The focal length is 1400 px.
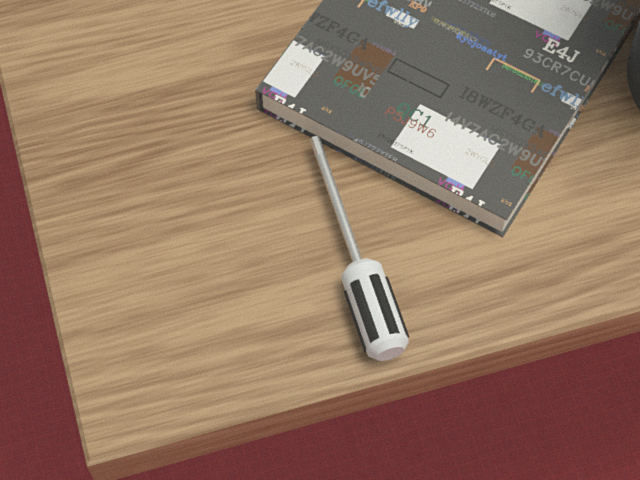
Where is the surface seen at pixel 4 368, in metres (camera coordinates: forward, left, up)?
(1.350, 0.303, -0.124)

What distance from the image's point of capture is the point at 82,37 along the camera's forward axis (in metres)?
0.695

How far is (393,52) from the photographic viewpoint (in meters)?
0.667

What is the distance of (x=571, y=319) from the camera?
623 mm

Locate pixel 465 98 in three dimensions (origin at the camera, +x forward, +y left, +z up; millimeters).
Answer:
(655, -68, 66)

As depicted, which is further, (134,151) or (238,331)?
(134,151)

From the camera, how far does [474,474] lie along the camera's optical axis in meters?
1.297

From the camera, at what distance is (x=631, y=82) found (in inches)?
26.48

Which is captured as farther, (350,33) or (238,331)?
(350,33)

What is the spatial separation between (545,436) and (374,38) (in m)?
0.723

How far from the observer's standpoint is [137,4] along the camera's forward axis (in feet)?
2.310

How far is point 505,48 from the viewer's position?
66.8 centimetres

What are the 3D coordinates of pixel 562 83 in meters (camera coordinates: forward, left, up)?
(0.658, -0.114, 0.073)

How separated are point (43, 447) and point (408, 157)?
2.532 ft

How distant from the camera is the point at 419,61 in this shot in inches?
26.18

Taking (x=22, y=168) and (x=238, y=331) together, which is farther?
(x=22, y=168)

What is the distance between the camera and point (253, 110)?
0.675 m

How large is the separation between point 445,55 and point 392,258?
0.340 feet

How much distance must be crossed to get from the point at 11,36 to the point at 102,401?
201 millimetres

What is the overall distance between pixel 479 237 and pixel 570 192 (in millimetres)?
49
